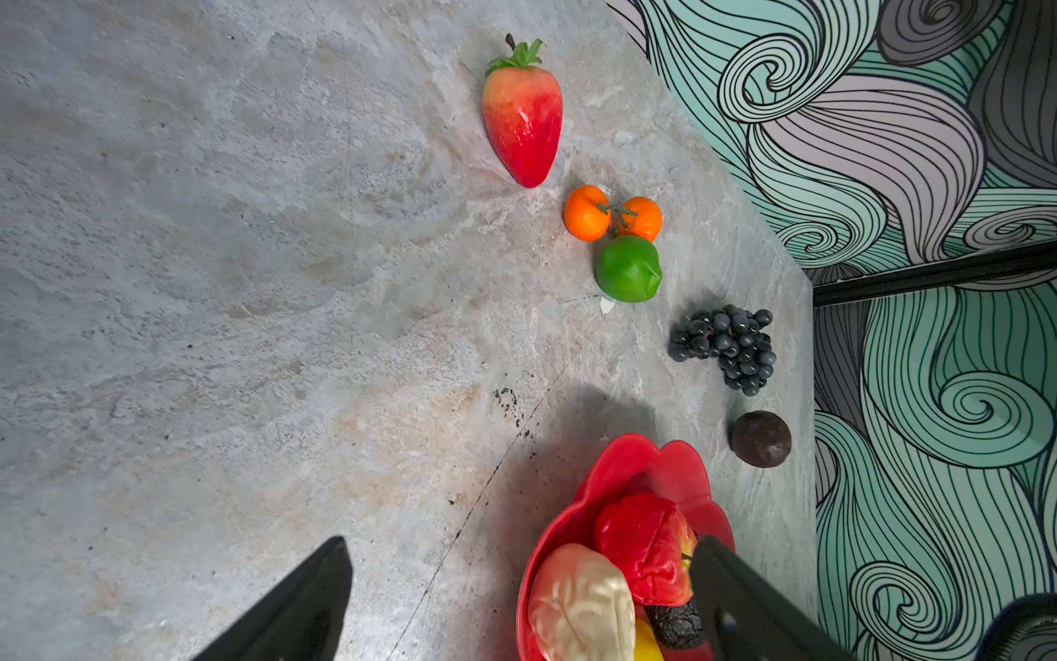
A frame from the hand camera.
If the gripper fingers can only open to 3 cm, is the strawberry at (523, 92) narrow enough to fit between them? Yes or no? No
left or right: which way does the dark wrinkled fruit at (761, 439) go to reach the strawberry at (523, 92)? left
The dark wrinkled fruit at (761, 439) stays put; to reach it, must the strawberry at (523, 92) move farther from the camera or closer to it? farther
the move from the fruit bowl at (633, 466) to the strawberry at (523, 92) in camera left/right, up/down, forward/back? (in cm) left 8.6, up 24.8, back 4.0
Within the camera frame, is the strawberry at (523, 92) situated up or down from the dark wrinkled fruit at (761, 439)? up
